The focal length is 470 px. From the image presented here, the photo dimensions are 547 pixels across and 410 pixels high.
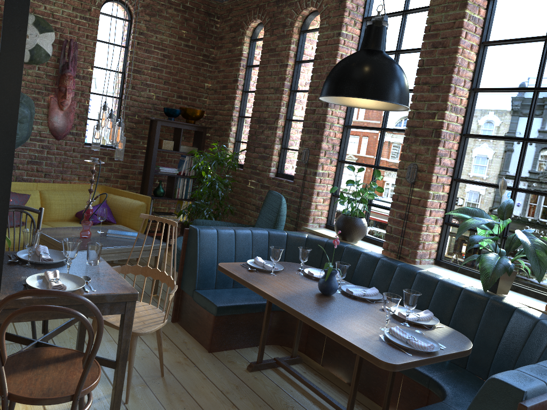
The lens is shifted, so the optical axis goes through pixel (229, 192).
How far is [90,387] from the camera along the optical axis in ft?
6.35

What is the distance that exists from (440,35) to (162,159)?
3.68 metres

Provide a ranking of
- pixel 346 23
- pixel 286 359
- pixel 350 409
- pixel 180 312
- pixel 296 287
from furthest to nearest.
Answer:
pixel 346 23, pixel 180 312, pixel 286 359, pixel 296 287, pixel 350 409

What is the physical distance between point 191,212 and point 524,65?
353cm

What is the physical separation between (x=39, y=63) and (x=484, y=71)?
4325mm

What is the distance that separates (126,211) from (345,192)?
250cm

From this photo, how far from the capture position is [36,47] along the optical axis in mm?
5021

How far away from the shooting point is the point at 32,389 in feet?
6.08

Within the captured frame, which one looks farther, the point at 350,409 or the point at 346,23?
the point at 346,23

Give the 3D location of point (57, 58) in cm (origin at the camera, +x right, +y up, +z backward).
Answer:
(-192, 151, -528)

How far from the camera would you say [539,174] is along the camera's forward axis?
10.3 ft

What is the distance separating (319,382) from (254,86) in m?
3.60

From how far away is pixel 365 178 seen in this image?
437 cm

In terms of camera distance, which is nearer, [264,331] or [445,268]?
[264,331]

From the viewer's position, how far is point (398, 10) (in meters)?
4.18

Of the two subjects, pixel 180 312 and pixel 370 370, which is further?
pixel 180 312

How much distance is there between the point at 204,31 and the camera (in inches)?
243

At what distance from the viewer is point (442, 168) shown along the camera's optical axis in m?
3.52

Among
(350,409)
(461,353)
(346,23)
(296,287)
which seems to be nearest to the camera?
(461,353)

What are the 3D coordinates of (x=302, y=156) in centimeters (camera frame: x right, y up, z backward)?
(72, 35, -459)

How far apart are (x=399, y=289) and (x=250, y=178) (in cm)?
239

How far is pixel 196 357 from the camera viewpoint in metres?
3.30

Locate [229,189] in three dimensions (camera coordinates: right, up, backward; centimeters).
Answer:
(1, 3, -533)
